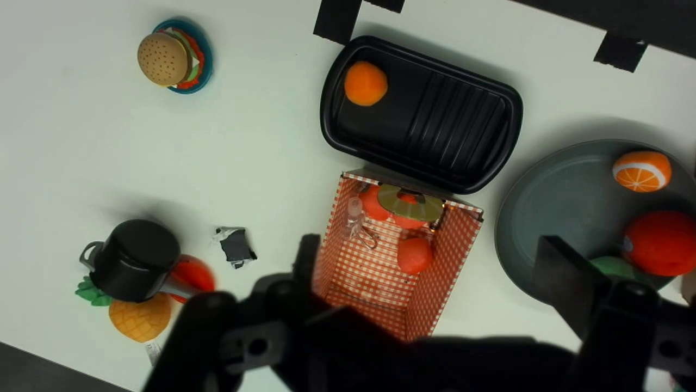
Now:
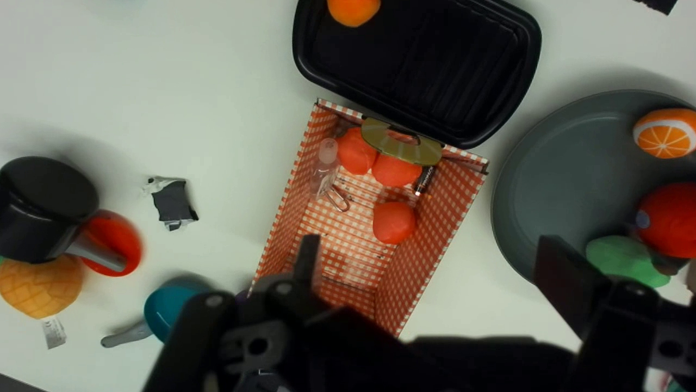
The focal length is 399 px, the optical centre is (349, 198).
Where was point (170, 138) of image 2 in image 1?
[231, 197]
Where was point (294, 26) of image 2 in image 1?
[321, 109]
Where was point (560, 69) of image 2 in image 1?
[547, 122]
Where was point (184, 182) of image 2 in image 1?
[243, 230]
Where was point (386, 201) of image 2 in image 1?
[407, 237]
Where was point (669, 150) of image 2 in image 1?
[642, 187]
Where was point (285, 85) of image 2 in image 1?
[317, 151]
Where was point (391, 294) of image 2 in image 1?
[418, 311]
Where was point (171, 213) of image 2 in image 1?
[235, 254]
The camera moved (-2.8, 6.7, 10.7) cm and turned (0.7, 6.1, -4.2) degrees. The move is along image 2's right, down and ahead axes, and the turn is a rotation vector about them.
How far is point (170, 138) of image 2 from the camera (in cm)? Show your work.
Match in image 1: (231, 197)
Lens distortion: small
Corrected for the turn = (231, 197) rotated by (-0.7, -6.1, 4.2) degrees = (183, 191)
Shift in y = 191 - 138 = 53 px
Pixels from centre = 191 - 198 = -7 px
Depth = (focal length * move down - pixels from centre * move ahead) / shift = (399 * 6.7 - (-7) * 10.7) / 53 = (2673.3 - (-74.9)) / 53 = 2748.2 / 53 = 51.9 cm
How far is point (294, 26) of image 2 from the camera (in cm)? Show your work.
Match in image 1: (321, 109)
Lens distortion: small
Corrected for the turn = (321, 109) rotated by (-0.7, -6.1, 4.2) degrees = (285, 110)
Shift in y = 110 - 26 = 84 px
Pixels from centre = 110 - 198 = -88 px
Depth = (focal length * move down - pixels from centre * move ahead) / shift = (399 * 6.7 - (-88) * 10.7) / 84 = (2673.3 - (-941.6)) / 84 = 3614.9 / 84 = 43.0 cm
